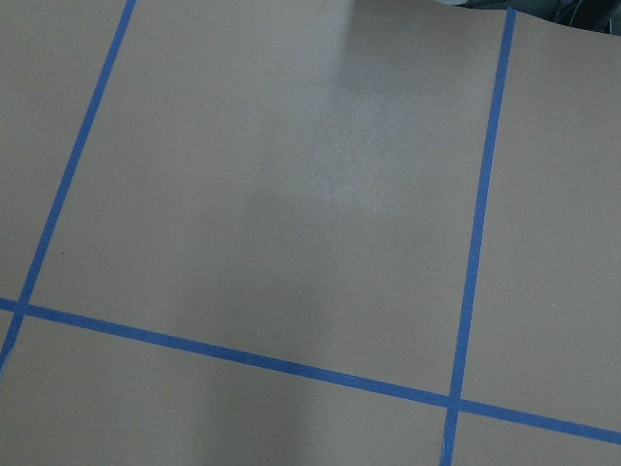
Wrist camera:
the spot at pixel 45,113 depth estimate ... 0.46m
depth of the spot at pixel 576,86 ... 0.46m
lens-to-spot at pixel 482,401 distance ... 0.40m
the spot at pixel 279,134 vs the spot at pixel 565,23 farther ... the spot at pixel 565,23
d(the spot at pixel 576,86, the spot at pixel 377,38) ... 0.21m
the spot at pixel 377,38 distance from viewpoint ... 0.48m
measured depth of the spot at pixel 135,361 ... 0.40m
